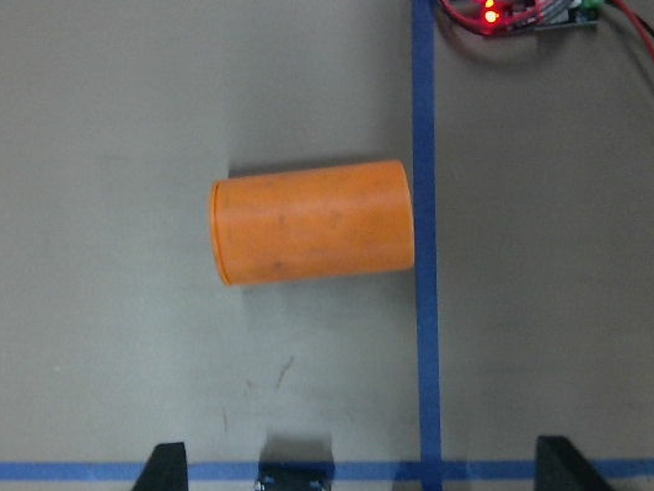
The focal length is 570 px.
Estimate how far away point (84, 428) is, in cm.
28.3
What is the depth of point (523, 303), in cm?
26.7
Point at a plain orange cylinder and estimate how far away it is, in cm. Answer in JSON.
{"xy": [339, 220], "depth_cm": 22.2}
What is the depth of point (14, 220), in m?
0.272
